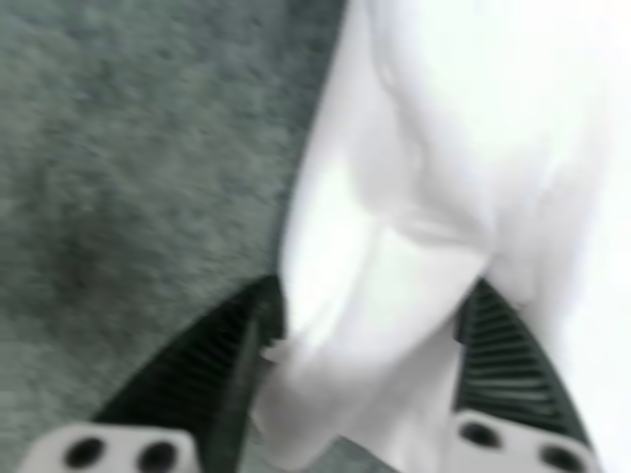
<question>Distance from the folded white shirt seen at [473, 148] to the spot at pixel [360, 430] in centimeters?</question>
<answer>9.0 cm.</answer>
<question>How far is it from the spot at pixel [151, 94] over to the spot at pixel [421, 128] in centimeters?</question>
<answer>6.3 cm.</answer>
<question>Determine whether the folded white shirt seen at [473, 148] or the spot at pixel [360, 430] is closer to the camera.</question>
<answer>The folded white shirt seen at [473, 148].</answer>
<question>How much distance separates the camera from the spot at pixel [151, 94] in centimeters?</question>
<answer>10.3 cm.</answer>
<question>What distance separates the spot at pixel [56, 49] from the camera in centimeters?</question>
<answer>9.9 cm.</answer>
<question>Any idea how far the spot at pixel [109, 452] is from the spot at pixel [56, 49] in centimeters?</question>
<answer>8.4 cm.</answer>
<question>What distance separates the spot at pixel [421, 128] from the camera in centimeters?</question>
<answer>10.4 cm.</answer>
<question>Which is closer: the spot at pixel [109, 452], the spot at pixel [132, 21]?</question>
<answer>The spot at pixel [109, 452].</answer>
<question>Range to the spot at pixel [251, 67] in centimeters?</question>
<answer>10.2 cm.</answer>
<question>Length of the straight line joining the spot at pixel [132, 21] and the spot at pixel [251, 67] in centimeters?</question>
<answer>2.7 cm.</answer>
